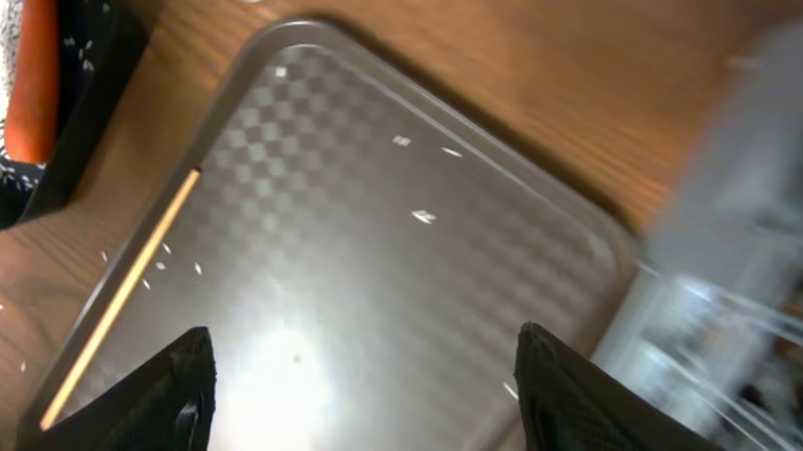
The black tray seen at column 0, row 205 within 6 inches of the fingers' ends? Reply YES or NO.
NO
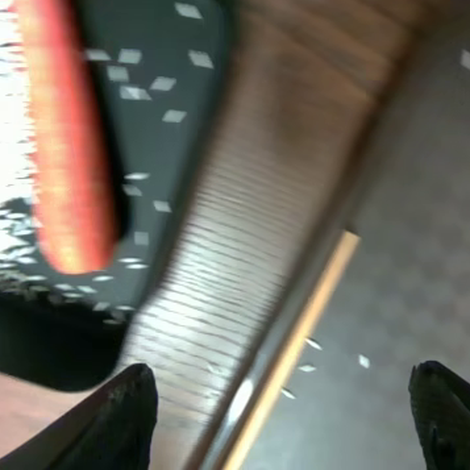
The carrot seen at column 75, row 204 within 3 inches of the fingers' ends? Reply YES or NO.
NO
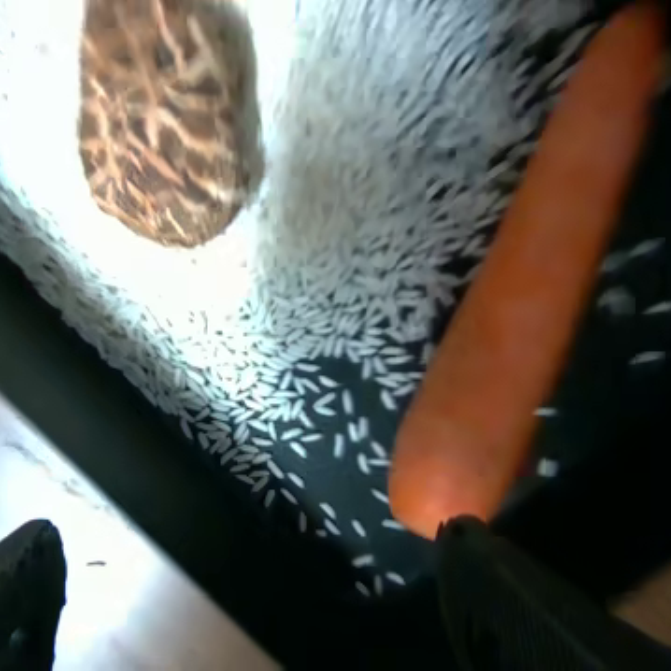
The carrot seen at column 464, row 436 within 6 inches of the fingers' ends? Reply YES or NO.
YES
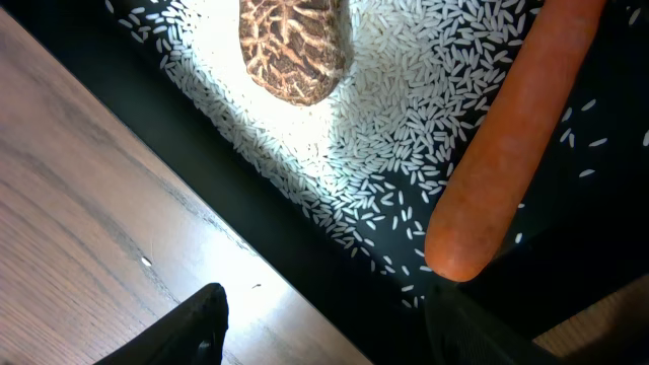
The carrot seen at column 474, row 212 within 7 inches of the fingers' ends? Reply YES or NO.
YES
